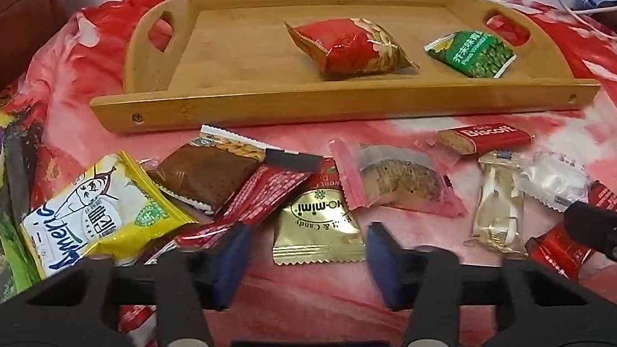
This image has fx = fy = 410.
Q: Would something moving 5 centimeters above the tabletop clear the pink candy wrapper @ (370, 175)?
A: yes
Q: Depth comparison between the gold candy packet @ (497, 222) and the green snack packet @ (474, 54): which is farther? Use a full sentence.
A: From the camera's viewpoint, the farther of the gold candy packet @ (497, 222) and the green snack packet @ (474, 54) is the green snack packet.
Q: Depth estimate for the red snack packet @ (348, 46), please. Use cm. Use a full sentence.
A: Measured from the camera, the red snack packet @ (348, 46) is 27.2 centimeters away.
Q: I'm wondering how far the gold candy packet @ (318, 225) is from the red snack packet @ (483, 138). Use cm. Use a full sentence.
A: The real-world distance between the red snack packet @ (483, 138) and the gold candy packet @ (318, 225) is approximately 11.4 centimeters.
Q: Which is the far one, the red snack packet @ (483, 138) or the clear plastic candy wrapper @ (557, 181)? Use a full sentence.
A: Depth comparison of the red snack packet @ (483, 138) and the clear plastic candy wrapper @ (557, 181): the farther is the red snack packet.
